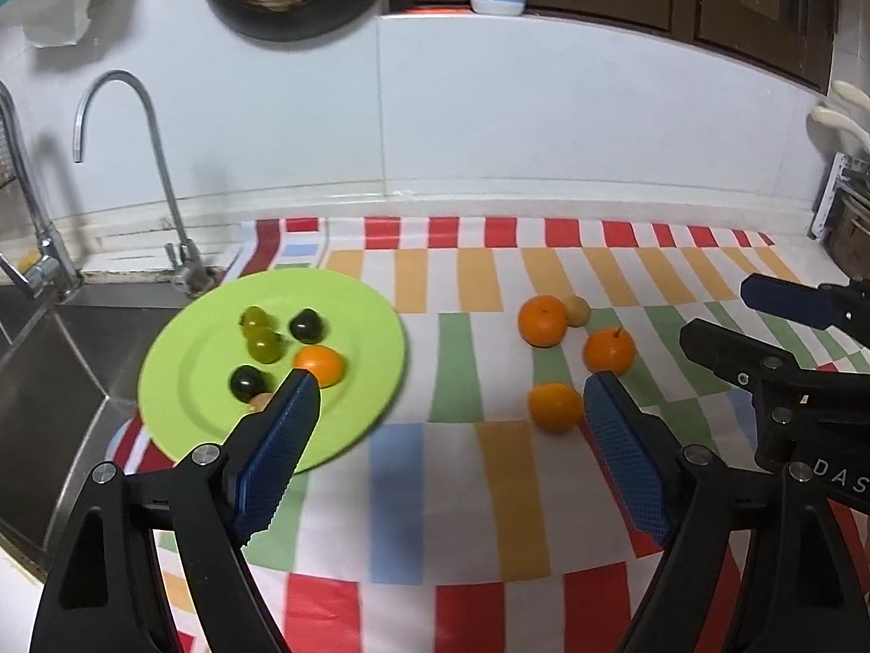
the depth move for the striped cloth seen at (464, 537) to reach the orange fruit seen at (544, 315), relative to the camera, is farther
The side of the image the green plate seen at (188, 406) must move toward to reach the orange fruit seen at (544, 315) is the right.
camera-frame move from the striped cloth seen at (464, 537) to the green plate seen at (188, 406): 0.201 m to the left, 0.046 m up and 0.051 m forward
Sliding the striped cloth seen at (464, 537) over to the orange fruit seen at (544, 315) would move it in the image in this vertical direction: up.
